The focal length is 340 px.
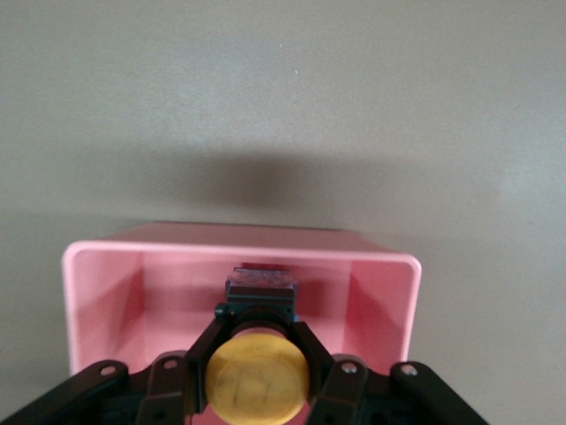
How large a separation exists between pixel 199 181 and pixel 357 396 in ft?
0.468

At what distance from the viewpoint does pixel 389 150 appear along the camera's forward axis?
208mm

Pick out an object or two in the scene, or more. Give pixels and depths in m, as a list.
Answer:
- yellow button (257, 373): 0.121 m

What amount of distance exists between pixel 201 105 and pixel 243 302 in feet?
0.365

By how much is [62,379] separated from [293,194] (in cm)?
18.6

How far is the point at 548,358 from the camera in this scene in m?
0.248

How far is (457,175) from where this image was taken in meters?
0.216

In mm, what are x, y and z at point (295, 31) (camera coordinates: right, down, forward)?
(6, -102, 191)

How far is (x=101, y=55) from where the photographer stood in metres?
0.183

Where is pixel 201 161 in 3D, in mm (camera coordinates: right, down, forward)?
(-49, -30, 198)

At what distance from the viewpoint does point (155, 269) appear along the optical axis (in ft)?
0.668

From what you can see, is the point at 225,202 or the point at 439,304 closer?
the point at 225,202

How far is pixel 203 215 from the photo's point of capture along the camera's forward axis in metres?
0.203

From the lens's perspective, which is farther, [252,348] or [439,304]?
[439,304]

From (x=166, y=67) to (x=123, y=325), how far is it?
14.0cm

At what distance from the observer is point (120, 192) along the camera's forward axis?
0.196 meters

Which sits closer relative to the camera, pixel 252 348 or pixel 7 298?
pixel 252 348

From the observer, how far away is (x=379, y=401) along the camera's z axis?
102 millimetres
